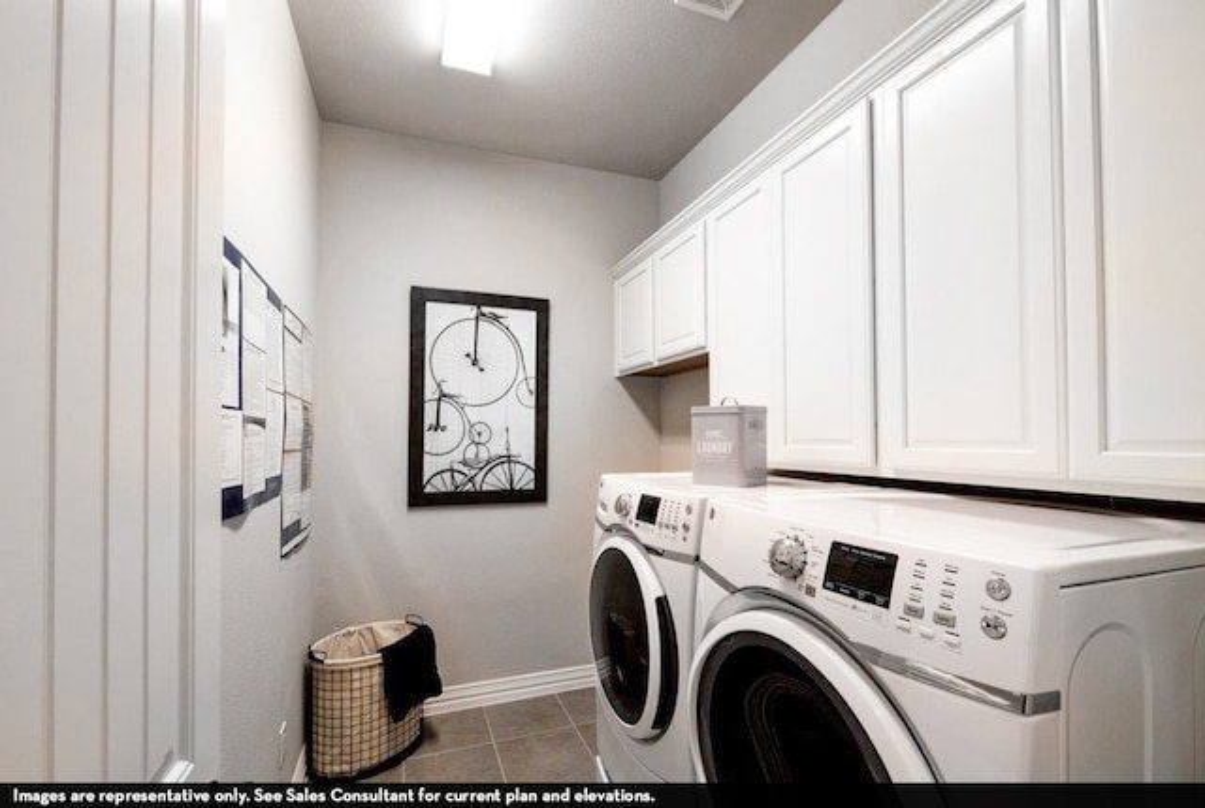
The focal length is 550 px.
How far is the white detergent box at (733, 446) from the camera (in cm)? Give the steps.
Opposite edges: (729, 405), (729, 487)
Real size ≈ 23.9 cm
Size in the image = 487 − 405 = 82 px
Distance from the camera = focal length × real size / size in the image = 550 × 23.9 / 82 = 160.3 cm
